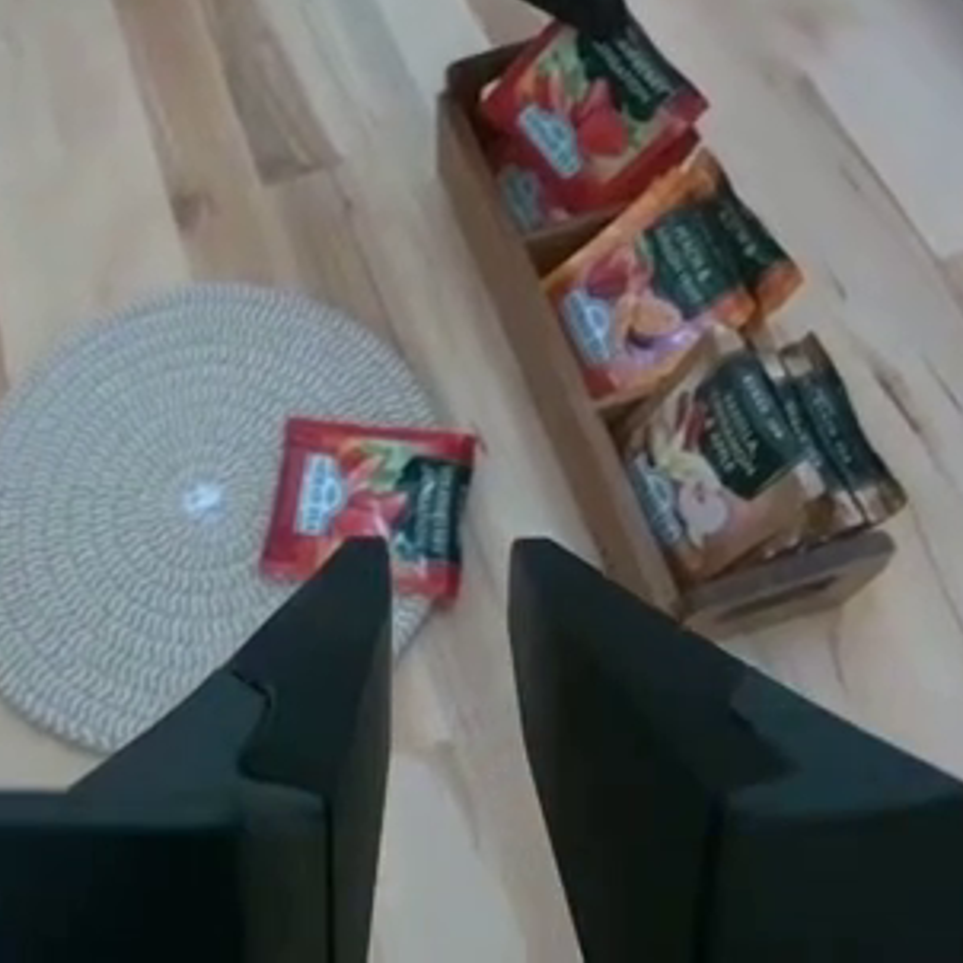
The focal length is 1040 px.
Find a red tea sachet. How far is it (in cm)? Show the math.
Pixel: (594, 110)
Endpoints: (531, 168), (658, 52)
Apparent span = sqrt((658 - 531)**2 + (168 - 52)**2) = 172 px
Physical span ~ 6.6 cm
Depth = focal length * physical span / apparent span = 1040 * 6.6 / 172 = 39.9 cm
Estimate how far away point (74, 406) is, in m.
0.430
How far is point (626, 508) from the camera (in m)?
0.347
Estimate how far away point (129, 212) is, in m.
0.483
